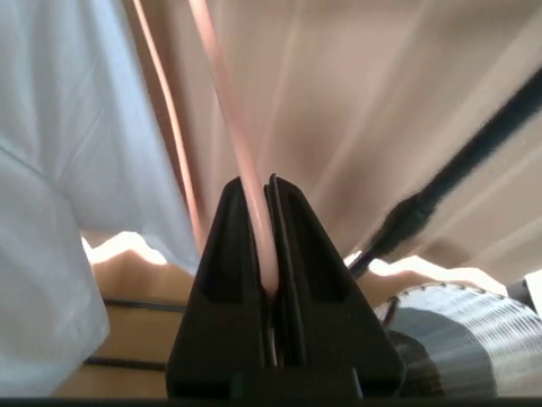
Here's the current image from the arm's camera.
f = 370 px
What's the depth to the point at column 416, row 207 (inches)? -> About 13.9 in.
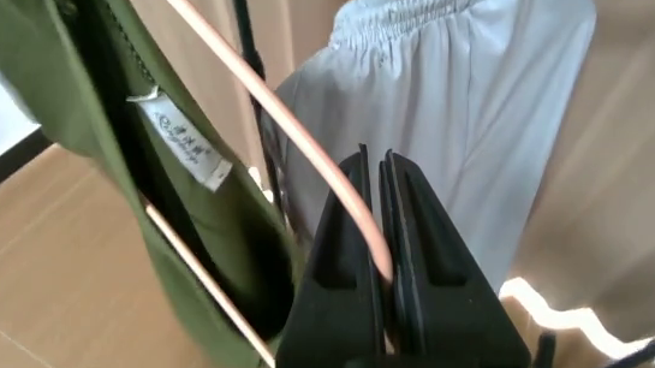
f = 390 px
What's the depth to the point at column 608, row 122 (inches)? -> About 23.9 in.
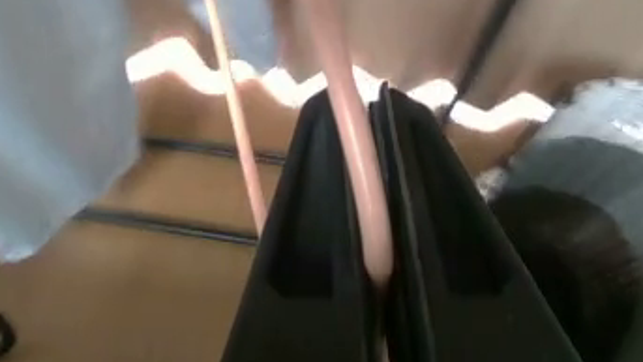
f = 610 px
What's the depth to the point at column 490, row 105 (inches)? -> About 46.7 in.
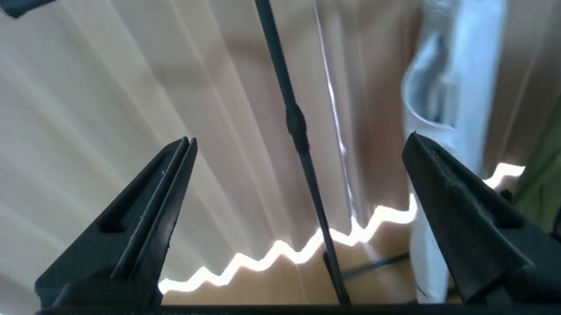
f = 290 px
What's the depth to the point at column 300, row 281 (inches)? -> About 45.8 in.
